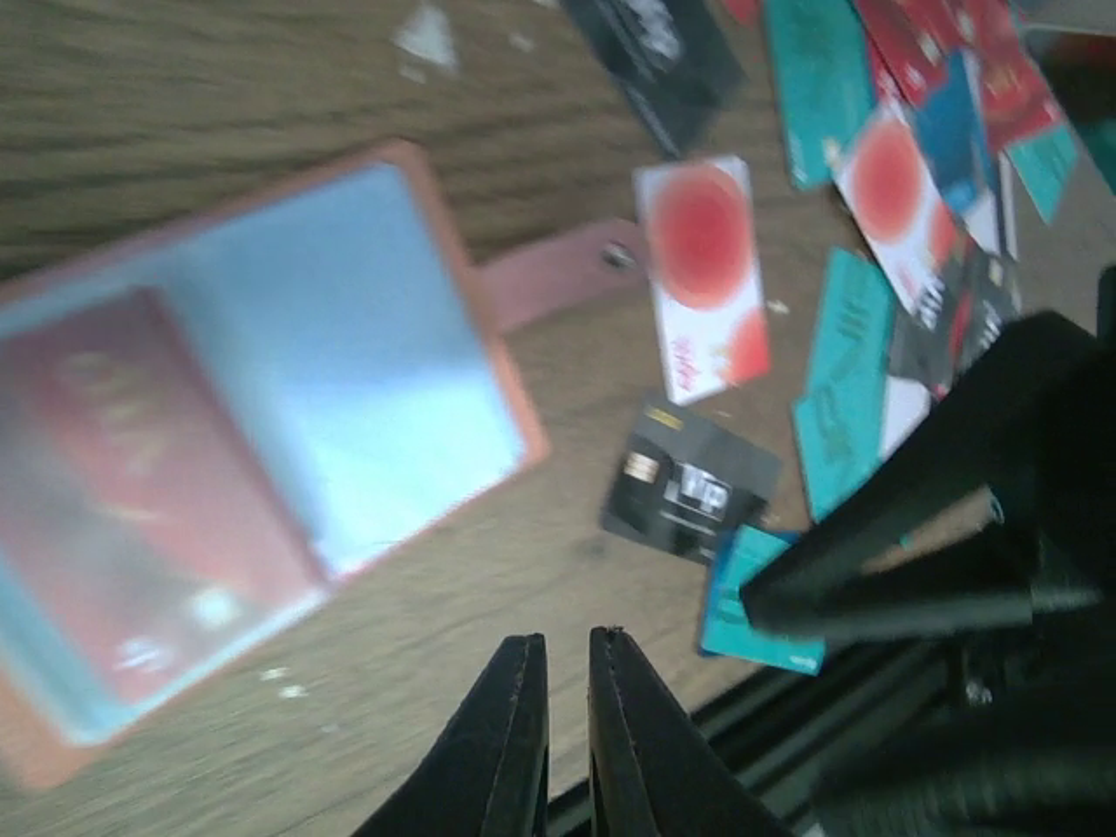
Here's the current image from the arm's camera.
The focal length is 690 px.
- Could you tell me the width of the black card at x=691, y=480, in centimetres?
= 5.3
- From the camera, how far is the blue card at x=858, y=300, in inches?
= 12.3
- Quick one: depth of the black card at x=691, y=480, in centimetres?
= 26.8
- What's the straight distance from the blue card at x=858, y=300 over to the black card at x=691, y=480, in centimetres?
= 12.4
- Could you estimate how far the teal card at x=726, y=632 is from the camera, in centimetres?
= 28.7
